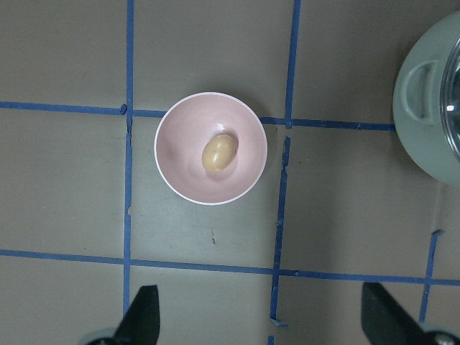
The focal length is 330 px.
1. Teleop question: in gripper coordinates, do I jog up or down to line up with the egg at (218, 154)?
up
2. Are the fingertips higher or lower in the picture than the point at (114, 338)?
higher
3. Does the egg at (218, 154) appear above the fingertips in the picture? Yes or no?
yes
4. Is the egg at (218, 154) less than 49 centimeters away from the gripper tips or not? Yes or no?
yes
